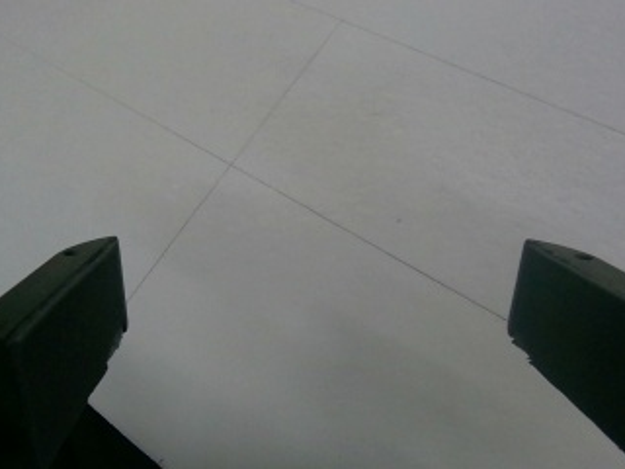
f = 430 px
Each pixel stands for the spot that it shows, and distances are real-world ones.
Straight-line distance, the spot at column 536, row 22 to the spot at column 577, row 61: 2.7cm.
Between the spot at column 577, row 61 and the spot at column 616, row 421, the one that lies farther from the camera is the spot at column 577, row 61.
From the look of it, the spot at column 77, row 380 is 7.2cm from the camera.
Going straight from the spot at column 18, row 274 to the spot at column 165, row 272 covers 6.5cm.
